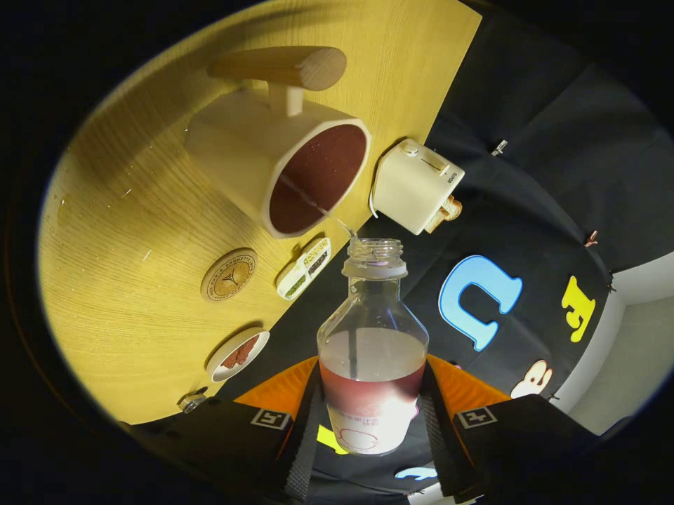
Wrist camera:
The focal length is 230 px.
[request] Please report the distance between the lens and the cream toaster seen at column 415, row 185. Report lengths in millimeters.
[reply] 416 millimeters
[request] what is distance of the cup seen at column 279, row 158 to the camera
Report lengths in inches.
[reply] 3.6 inches
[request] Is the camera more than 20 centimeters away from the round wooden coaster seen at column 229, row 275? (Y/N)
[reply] Y
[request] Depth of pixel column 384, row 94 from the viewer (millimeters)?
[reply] 273 millimeters
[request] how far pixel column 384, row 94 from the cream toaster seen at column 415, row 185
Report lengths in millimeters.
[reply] 216 millimeters
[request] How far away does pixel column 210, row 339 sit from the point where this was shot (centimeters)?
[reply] 32.6 centimeters
